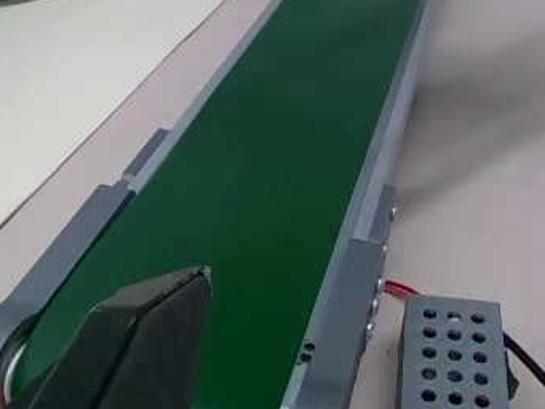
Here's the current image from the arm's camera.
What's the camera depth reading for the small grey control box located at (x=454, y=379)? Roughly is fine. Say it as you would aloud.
Twenty-one centimetres.
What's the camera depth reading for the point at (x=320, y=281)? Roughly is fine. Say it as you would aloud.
Twenty centimetres.
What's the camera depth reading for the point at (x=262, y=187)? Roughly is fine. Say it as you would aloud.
Twenty-four centimetres.
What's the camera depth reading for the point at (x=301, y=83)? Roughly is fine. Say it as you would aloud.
Twenty-nine centimetres.
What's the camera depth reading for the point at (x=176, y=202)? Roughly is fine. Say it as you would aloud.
Twenty-four centimetres.
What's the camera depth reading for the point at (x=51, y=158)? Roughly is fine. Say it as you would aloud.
Thirty-seven centimetres.
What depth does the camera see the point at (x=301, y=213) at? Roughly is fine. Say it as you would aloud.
Twenty-three centimetres.
